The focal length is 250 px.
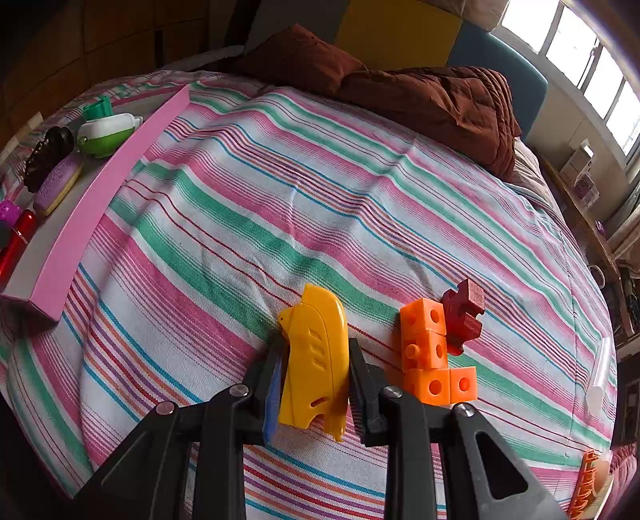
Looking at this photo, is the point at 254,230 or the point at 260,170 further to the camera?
the point at 260,170

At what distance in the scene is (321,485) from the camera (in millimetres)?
88

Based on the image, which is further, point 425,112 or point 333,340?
point 425,112

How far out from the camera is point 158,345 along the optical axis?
0.341 ft

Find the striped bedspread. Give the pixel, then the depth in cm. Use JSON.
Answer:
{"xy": [280, 208], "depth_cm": 16.3}

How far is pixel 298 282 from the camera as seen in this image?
0.460 ft

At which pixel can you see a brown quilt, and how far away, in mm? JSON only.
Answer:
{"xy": [440, 108], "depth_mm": 251}

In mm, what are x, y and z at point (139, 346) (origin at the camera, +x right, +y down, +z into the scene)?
(-91, 35, 101)

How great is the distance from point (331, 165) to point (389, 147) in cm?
9.5

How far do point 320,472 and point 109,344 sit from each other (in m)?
0.12

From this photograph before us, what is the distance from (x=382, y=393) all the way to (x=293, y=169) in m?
0.18

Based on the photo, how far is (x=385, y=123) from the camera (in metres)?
0.28

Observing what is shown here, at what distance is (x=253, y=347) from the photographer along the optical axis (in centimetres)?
11.7

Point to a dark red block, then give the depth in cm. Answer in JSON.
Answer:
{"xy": [464, 316], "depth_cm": 11.9}

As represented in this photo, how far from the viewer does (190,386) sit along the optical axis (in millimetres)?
99

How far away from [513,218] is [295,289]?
12.24 inches

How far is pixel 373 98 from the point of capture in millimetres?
266

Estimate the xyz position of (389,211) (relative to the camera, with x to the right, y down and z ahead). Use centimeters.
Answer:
(6.1, -5.5, 18.7)

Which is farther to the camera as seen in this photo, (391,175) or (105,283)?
(391,175)

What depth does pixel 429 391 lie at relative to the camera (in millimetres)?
104
